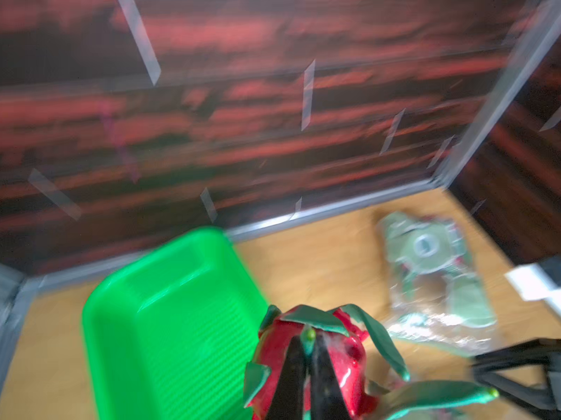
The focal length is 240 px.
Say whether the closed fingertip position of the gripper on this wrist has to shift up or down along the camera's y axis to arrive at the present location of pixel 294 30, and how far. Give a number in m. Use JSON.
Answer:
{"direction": "up", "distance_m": 0.285}

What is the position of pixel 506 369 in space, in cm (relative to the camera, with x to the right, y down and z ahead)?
(25.1, 16.7, 23.7)

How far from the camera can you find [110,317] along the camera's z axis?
0.462 metres

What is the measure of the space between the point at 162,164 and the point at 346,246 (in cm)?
44.1

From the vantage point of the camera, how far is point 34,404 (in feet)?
1.434

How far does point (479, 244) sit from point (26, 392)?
39.77 inches

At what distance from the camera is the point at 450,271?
1.502 feet

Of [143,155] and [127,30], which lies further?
[143,155]

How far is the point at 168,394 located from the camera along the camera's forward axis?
1.408 ft

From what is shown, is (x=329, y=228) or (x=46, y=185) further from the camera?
(x=329, y=228)

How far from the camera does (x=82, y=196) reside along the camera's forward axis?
0.440 metres

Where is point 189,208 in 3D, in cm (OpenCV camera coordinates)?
(-19.6, -0.3, 53.8)

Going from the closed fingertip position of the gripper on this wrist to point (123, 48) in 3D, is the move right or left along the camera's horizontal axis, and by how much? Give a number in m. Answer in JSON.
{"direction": "left", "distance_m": 0.192}

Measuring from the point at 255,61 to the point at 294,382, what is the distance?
1.222ft

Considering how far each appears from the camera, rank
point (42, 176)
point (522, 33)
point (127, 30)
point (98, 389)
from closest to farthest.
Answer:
point (127, 30)
point (98, 389)
point (42, 176)
point (522, 33)

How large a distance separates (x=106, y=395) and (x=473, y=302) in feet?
2.109

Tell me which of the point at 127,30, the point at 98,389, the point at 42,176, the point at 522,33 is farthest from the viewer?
the point at 522,33

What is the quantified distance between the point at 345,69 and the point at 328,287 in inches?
16.43

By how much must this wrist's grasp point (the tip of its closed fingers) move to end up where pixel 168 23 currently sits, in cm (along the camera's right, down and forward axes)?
(-13.8, -25.5, 19.7)

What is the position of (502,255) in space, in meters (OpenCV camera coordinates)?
(0.590, 0.114, 0.571)

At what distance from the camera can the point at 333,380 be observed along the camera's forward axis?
0.068 meters

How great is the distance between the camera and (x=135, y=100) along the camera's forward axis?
346 mm

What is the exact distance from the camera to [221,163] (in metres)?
0.468

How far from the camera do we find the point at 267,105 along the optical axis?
40.0 centimetres

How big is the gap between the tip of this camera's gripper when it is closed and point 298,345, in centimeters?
1.1

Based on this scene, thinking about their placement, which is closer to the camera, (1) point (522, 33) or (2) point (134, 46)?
(2) point (134, 46)

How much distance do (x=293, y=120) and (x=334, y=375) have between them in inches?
16.55
